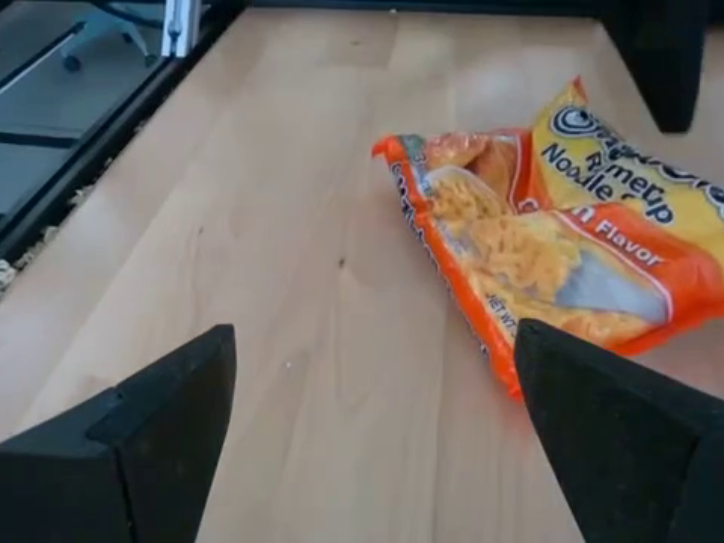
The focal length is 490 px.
Depth to the spot at (673, 175), please. I need it in centimeters. Answer: 19.5
how far away is the spot at (150, 421) from the camera in this shot
I need it in centimeters. Answer: 6.5
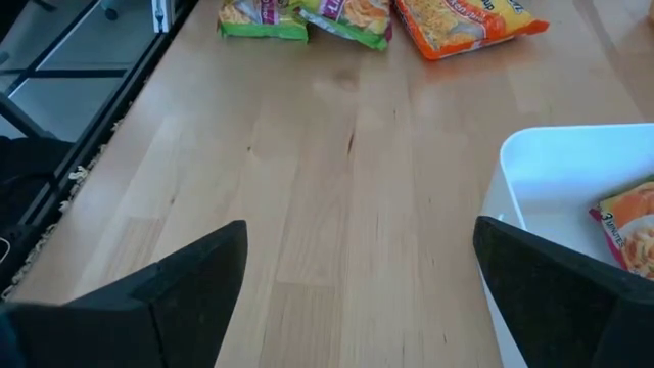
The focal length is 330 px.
Depth to the spot at (269, 34), please. I need it in centimeters. Answer: 37.8
how far away is the spot at (426, 336) from the camera in this shot
I need it in centimeters. Answer: 19.1
